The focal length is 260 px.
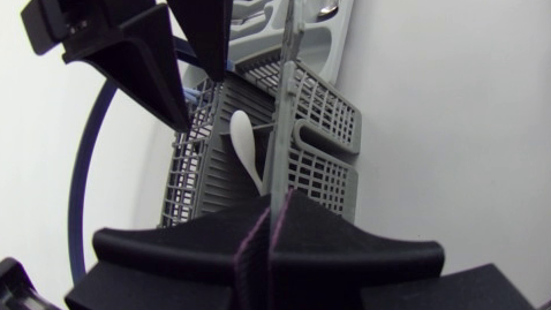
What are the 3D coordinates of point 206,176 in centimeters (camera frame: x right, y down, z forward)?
(-5.4, 1.8, 20.1)

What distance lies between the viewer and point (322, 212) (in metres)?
0.078

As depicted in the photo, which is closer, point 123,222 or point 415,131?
point 415,131

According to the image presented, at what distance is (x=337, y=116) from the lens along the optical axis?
0.668ft

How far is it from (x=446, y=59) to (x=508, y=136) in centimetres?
9.4

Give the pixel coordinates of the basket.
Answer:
(296, 113)

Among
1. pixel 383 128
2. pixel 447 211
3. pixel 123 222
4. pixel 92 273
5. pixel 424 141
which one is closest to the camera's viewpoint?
pixel 92 273

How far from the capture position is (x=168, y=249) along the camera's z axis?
0.140 feet

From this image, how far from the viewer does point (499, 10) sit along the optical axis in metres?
0.152

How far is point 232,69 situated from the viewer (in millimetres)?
217

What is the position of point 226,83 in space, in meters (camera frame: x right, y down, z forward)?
(-0.043, -0.061, 0.216)

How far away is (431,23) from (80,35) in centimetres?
28.6

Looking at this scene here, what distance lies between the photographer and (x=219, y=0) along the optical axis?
138mm

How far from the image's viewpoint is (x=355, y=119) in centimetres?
22.9

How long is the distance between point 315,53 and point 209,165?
0.650 ft

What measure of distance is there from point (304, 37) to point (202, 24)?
19.5 cm

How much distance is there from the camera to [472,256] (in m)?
0.143

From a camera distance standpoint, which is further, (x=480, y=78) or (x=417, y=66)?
(x=417, y=66)
